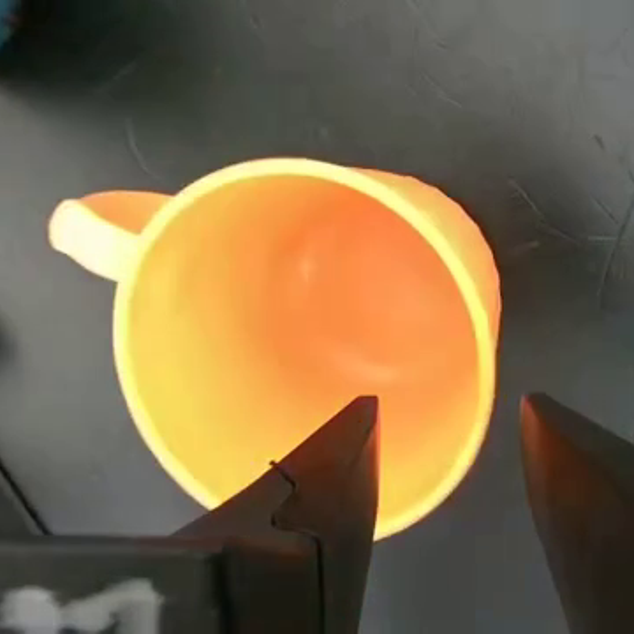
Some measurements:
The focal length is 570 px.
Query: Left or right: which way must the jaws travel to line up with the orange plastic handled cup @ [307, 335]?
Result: left
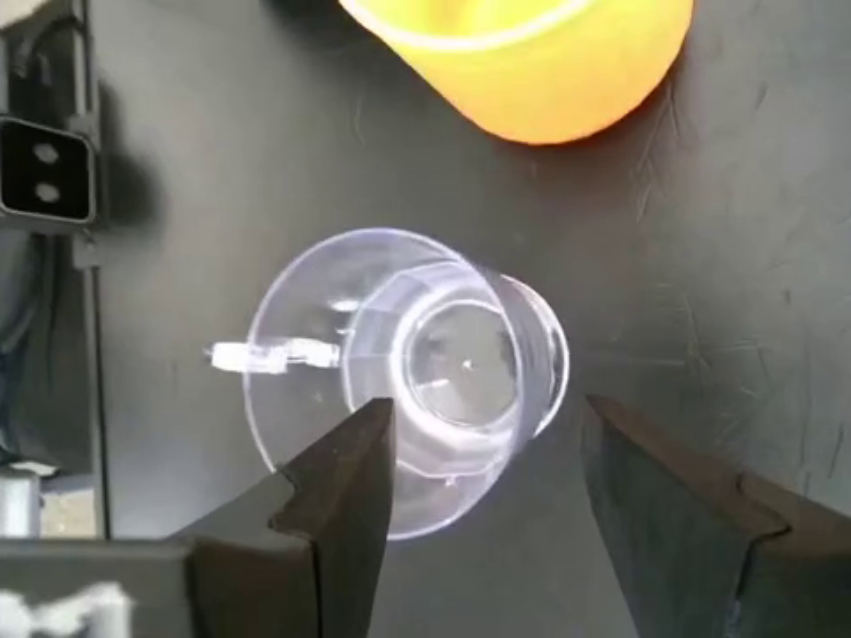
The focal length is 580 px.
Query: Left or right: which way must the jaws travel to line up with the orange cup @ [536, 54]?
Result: right
